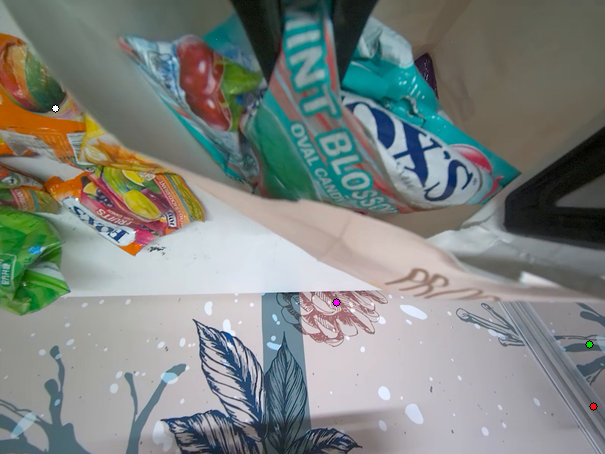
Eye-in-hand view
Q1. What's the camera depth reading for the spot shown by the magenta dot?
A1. 60.2 cm

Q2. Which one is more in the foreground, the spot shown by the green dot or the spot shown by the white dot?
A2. The spot shown by the white dot

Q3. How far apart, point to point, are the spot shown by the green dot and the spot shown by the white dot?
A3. 92.6 cm

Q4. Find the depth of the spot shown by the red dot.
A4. 48.8 cm

